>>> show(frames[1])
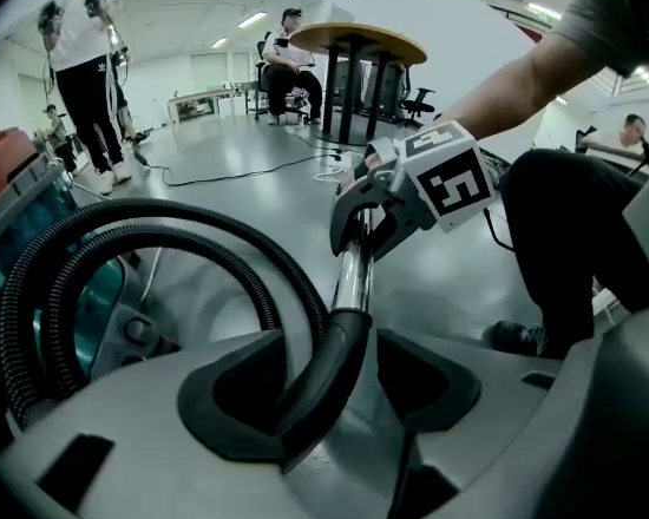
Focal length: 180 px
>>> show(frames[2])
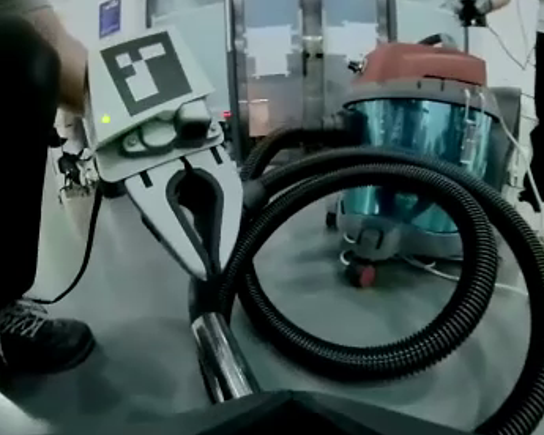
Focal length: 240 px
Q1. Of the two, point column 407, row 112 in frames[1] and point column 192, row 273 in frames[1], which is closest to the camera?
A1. point column 192, row 273 in frames[1]

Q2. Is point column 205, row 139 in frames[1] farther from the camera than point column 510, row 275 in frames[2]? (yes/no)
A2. Yes

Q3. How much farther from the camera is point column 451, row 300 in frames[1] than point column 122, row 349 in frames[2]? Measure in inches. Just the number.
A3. 3.1

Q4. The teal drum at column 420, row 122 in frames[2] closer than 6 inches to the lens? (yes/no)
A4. No

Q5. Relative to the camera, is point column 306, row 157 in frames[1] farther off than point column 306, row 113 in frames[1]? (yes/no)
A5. No

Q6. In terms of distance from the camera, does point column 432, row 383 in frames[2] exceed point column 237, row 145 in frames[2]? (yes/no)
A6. No

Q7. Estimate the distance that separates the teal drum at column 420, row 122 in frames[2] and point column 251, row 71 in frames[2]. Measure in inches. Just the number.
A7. 102.9

